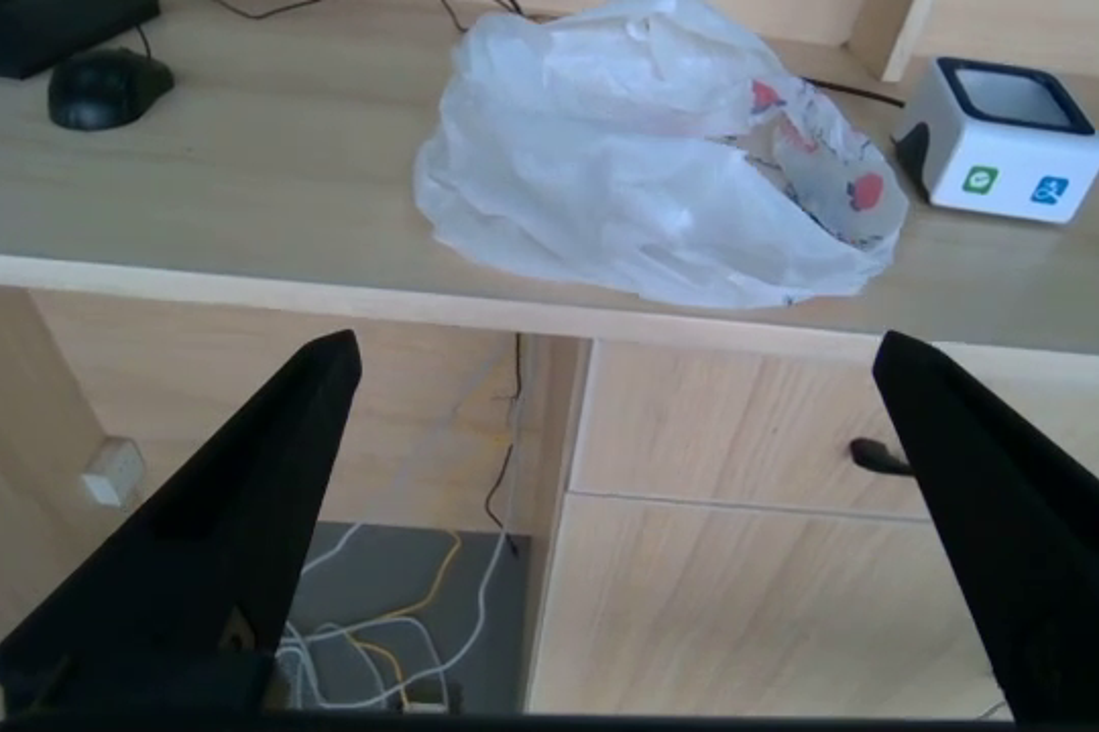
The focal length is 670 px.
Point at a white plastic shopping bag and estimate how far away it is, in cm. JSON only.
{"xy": [615, 165], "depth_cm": 26.5}
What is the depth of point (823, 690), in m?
0.66
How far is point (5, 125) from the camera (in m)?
0.42
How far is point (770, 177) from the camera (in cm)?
46.4
